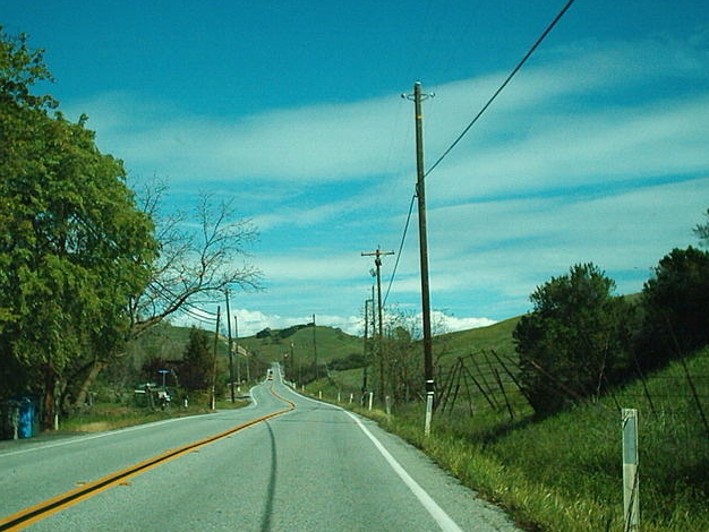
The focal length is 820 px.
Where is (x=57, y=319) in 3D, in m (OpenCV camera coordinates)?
(-8.78, 1.59, 23.68)

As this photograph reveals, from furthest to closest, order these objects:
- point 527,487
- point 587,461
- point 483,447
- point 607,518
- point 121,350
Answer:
point 121,350, point 483,447, point 587,461, point 527,487, point 607,518

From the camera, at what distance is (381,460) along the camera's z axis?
15.1m

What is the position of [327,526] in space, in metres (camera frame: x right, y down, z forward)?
(-0.26, 2.56, 7.92)

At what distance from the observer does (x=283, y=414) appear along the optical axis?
37358mm

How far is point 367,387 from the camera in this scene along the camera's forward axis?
7353cm

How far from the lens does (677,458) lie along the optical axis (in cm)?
1238

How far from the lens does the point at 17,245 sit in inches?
984

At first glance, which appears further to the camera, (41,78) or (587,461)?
(41,78)

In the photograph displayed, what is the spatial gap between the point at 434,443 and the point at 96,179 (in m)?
16.6

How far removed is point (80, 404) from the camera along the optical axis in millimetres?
40576

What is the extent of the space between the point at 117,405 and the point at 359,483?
52.5m

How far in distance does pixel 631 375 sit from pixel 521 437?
22.9 feet

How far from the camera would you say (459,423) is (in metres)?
24.9

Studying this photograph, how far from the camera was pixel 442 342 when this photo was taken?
170 ft

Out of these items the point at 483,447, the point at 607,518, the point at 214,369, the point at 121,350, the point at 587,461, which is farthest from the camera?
the point at 214,369

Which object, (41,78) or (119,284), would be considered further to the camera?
(119,284)

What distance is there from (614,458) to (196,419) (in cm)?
2084

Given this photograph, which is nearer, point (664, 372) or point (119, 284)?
point (664, 372)

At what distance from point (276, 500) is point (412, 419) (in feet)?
62.9

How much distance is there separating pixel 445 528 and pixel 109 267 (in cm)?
2171

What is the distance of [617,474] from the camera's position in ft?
43.8

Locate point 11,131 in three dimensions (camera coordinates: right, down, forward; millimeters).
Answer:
(-8347, -3271, 19622)
